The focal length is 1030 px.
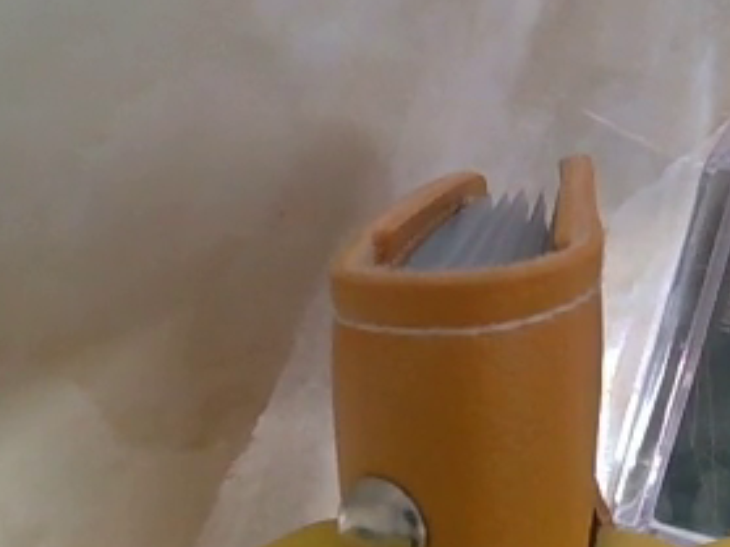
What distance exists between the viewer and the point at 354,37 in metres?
0.121

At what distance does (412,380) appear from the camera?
0.062 metres

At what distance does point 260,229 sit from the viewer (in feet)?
0.399

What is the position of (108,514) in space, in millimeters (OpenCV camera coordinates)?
(-29, 27, 121)

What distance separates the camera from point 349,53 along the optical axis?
12.2 cm

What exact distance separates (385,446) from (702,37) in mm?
163

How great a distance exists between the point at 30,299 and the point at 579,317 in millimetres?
58

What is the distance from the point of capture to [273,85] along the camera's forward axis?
114mm

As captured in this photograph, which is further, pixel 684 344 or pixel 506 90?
pixel 684 344

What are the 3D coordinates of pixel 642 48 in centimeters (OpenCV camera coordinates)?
(5.0, -4.1, 18.1)

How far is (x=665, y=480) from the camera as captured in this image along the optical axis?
26.1 cm

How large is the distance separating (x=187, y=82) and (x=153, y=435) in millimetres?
42

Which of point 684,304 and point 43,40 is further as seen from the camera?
point 684,304

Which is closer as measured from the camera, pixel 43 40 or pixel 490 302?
pixel 490 302

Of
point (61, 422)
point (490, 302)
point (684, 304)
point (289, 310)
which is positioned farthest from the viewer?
point (684, 304)

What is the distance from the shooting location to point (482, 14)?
5.48 inches

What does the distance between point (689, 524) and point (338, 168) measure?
0.178 meters

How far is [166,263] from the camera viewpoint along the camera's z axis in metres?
0.112

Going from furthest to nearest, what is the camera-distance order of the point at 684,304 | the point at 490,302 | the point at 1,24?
the point at 684,304, the point at 1,24, the point at 490,302

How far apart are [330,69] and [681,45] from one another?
0.331 ft

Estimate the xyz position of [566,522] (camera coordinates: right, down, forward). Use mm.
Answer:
(13, 16, 67)

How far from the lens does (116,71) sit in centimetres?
9.8
